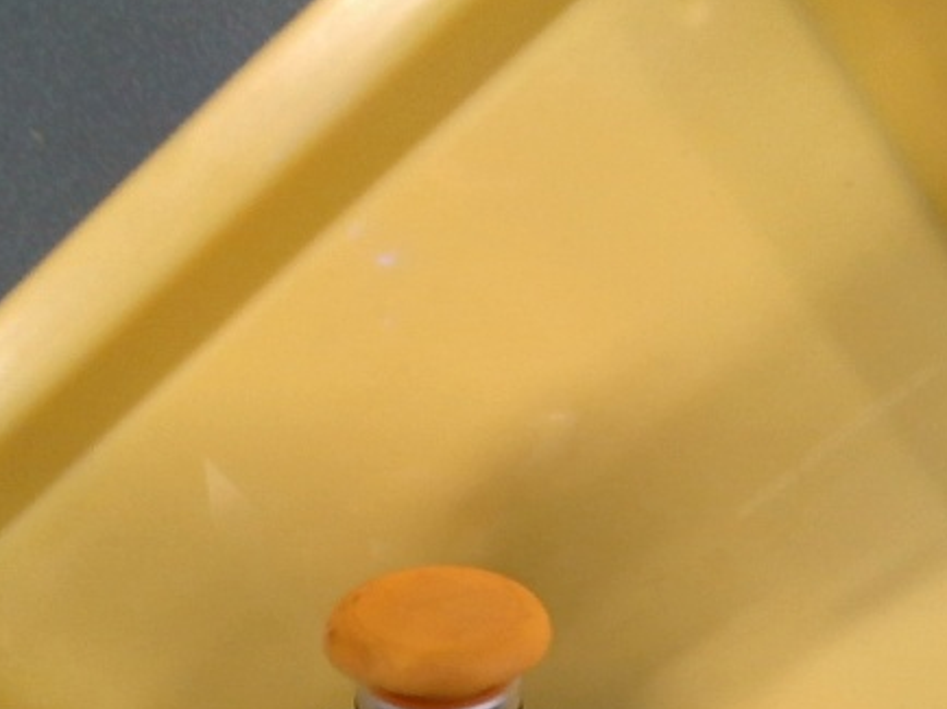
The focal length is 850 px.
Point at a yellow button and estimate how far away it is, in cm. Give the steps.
Location: (435, 651)
Edges: (326, 638), (553, 638)
Apparent size = 553 - 326 = 227 px
Real size ≈ 3.8 cm
Distance = focal length · real size / apparent size = 850 · 3.8 / 227 = 14.2 cm
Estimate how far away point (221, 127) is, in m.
0.122
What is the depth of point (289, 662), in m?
0.184
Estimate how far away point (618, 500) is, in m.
0.180
